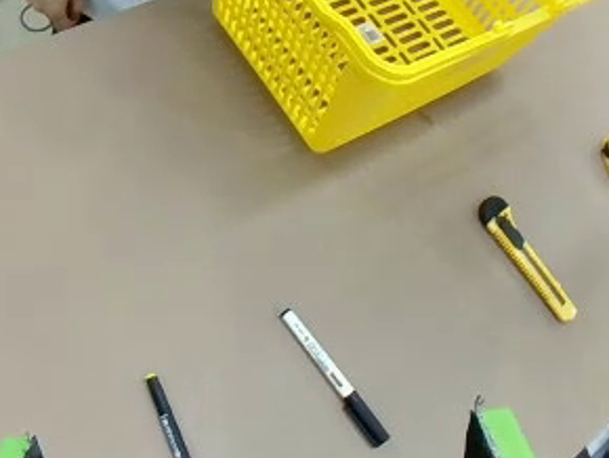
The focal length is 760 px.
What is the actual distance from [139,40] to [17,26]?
3.785 feet

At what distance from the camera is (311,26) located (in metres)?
0.57

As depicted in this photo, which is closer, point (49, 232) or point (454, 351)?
point (49, 232)

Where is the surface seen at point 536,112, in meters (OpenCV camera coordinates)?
(0.265, -0.129, 0.830)

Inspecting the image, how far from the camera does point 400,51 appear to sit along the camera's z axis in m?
0.79

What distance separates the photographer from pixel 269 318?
2.074 feet

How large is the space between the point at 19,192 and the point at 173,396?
0.696 feet

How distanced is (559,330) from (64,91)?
0.53m

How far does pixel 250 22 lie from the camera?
659mm

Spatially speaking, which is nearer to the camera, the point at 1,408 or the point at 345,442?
the point at 1,408

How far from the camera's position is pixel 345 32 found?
53.2cm

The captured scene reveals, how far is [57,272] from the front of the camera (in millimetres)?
588

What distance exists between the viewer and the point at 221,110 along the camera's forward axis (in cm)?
69.8

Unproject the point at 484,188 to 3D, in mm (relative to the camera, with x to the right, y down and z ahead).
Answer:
(184, -41, 761)

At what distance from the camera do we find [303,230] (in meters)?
0.67

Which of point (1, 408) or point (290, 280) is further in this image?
point (290, 280)

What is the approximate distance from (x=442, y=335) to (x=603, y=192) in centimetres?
29.0

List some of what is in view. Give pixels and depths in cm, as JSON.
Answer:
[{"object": "basket", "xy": [339, 43], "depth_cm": 53.7}]
